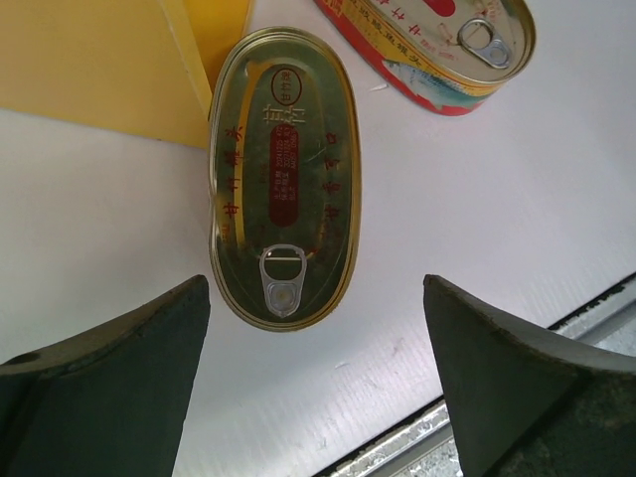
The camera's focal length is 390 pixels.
Which of these is nearer to the robot's fingertips: the oval tin seen at x=285, y=184 or the small can seen at x=447, y=52? the oval tin
